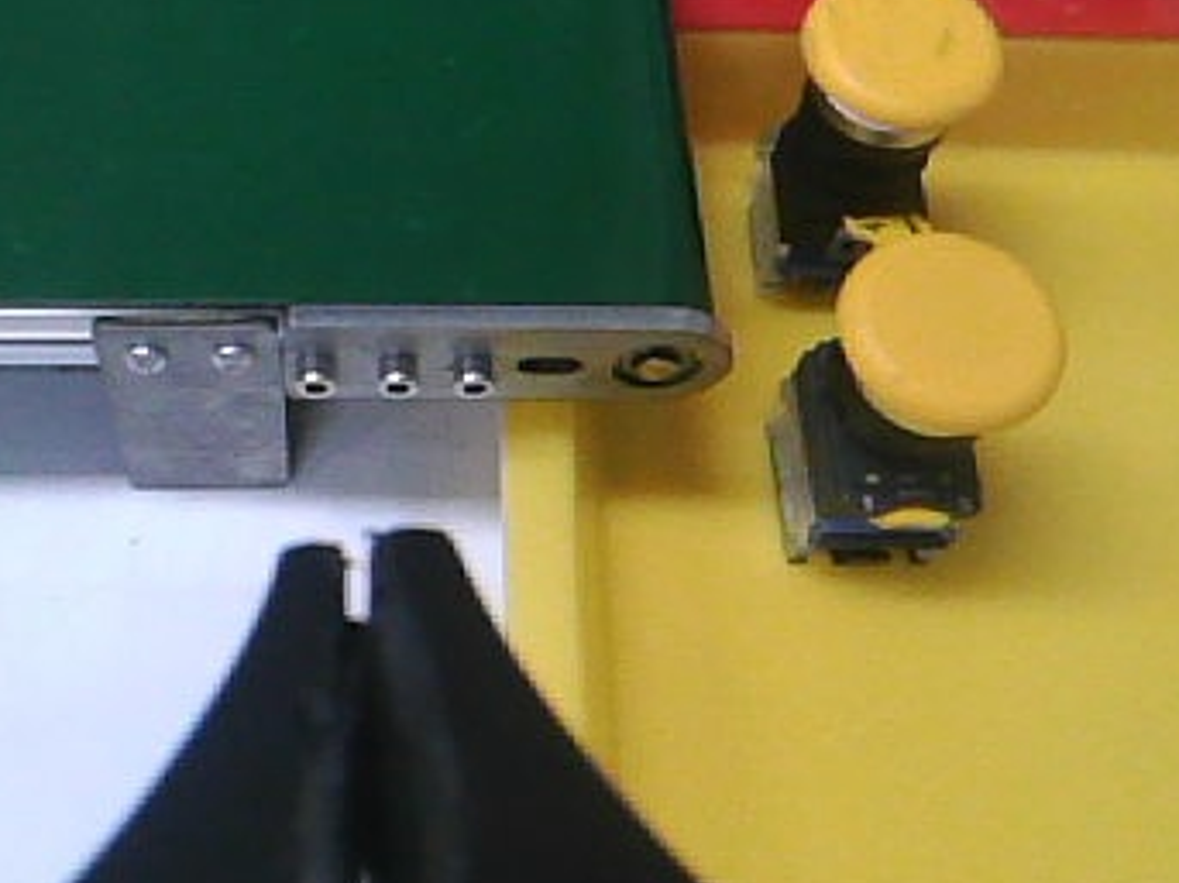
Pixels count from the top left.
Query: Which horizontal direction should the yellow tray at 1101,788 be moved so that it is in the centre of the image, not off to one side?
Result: Left.
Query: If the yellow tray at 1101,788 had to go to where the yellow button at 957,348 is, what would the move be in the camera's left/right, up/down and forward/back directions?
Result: 1.5 inches to the left, 3.4 inches up, 1.4 inches back.
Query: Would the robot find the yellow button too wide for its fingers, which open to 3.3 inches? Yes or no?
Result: No.
